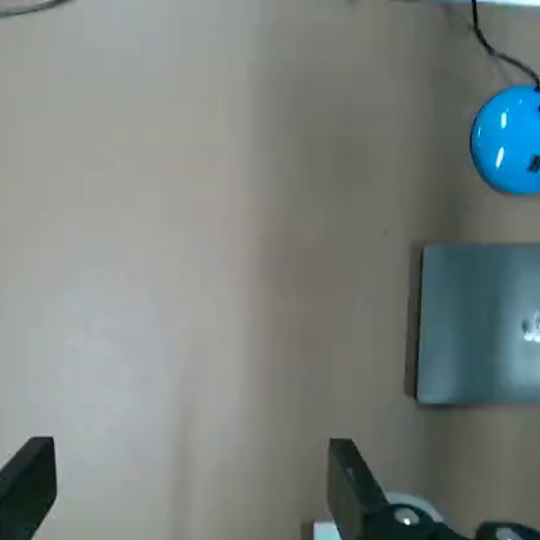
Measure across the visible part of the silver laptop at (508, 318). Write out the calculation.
Physical size ≈ 20.9 cm
Opposite edges: (508, 245), (508, 401)
Apparent size = 401 − 245 = 156 px
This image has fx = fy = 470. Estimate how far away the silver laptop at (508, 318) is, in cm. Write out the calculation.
Depth = focal length × physical size / apparent size = 470 × 20.9 / 156 = 63.0 cm
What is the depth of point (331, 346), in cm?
62.1
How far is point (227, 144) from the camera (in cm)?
59.8
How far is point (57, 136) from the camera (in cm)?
58.9
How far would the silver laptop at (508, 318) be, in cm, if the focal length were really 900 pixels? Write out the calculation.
Depth = focal length × physical size / apparent size = 900 × 20.9 / 156 = 120.6 cm
